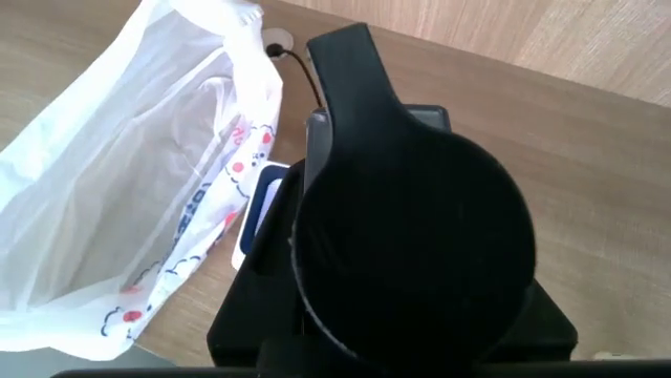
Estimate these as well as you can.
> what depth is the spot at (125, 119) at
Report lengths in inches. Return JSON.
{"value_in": 15}
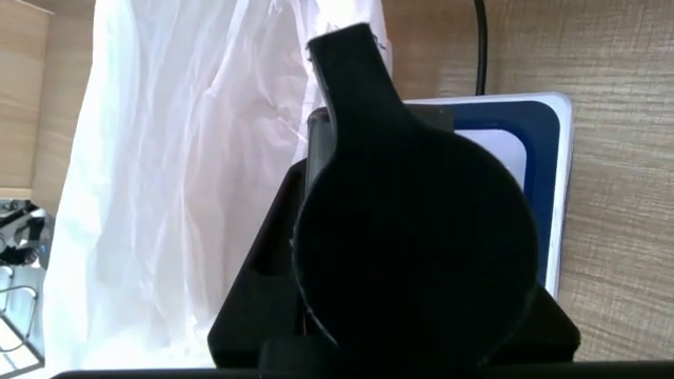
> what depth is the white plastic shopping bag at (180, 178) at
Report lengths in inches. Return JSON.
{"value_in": 12}
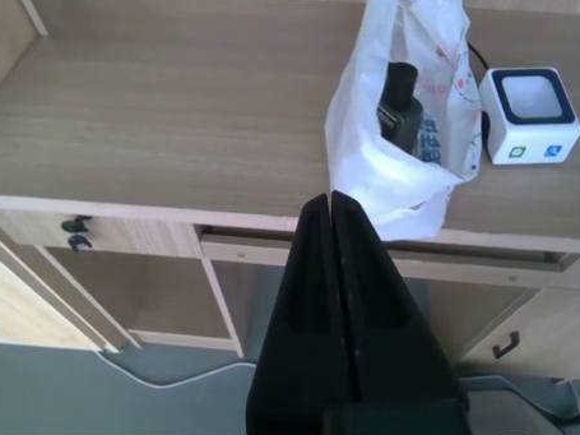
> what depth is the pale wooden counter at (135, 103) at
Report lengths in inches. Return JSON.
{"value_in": 23}
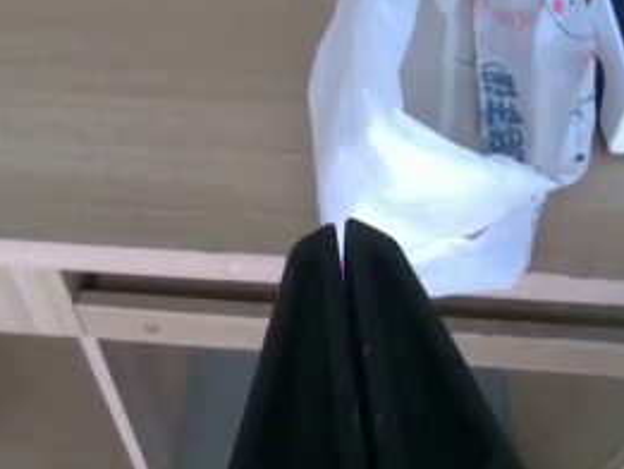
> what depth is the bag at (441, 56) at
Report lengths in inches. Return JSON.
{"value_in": 24}
